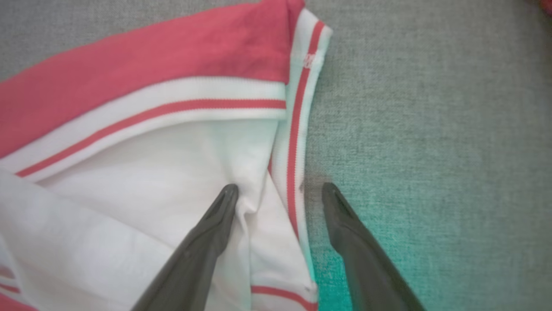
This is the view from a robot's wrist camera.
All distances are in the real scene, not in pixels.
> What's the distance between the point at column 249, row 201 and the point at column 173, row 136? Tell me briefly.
I'd say 1.7 inches.
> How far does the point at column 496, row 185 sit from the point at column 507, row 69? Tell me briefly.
About 2.1 inches apart.
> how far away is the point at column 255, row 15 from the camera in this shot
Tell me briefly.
Close to 3.2 inches.
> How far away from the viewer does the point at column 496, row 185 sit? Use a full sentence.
The camera is 3.6 inches from the point at column 496, row 185.
